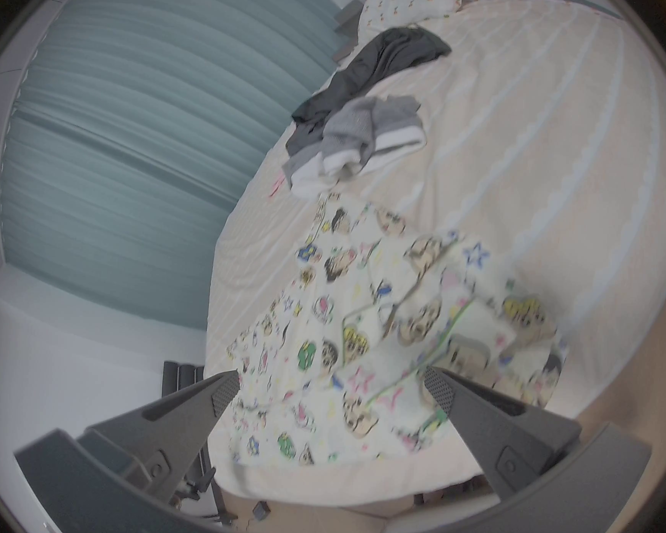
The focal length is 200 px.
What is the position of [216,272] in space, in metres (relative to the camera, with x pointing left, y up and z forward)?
(0.647, -0.030, 0.999)

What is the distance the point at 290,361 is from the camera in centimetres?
30.9

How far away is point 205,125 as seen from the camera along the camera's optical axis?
1.01 meters

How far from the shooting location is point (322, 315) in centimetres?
28.9

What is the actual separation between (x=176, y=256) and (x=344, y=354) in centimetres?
190.0

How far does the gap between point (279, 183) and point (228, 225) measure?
700 mm

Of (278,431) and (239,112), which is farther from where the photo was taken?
(239,112)

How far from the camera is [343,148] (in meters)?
0.30

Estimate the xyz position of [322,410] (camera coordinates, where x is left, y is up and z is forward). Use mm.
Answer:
(12, -179, 212)

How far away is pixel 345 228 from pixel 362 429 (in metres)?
0.26

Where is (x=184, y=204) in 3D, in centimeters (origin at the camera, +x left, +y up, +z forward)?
(113.9, 48.7, 125.8)

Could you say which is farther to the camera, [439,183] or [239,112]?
[239,112]

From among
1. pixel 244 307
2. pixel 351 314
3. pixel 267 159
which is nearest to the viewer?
pixel 351 314

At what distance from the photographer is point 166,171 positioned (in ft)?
3.48

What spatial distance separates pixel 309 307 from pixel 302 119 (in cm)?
42.8

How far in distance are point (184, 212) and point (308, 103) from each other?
139.5 cm

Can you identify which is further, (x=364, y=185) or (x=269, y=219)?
(x=269, y=219)

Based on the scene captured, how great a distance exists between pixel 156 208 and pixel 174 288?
84.3 centimetres

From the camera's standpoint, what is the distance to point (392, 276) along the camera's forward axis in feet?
0.66

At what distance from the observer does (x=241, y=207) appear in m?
1.07

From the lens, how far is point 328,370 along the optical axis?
232 mm

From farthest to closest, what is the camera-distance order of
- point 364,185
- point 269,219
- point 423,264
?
point 269,219, point 364,185, point 423,264

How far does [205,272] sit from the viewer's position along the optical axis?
1.70 metres
